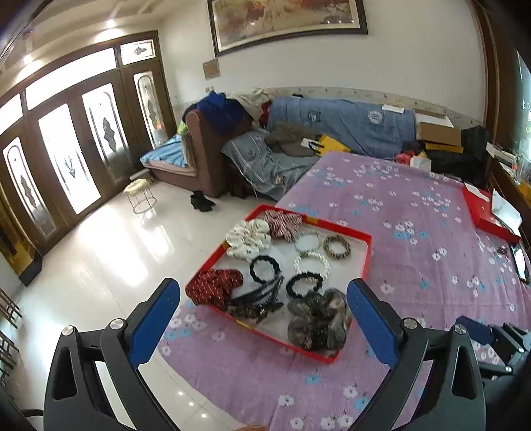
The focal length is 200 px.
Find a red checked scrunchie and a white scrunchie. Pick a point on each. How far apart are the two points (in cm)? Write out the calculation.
Red checked scrunchie: at (284, 223), depth ~ 41.8 cm
White scrunchie: at (248, 237), depth ~ 39.6 cm
Difference across the image ~ 7.6 cm
Depth difference = 41.8 - 39.6 = 2.2 cm
Straight-line distance = sqrt(difference across the image**2 + depth difference**2) = sqrt(7.6**2 + 2.2**2) = 7.9 cm
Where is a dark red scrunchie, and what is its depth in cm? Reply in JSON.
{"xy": [213, 288], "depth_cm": 28.9}
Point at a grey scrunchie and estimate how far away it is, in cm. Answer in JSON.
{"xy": [319, 318], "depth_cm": 25.3}
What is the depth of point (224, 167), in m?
1.937
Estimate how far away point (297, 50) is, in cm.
153.1
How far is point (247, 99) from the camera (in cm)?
176.9
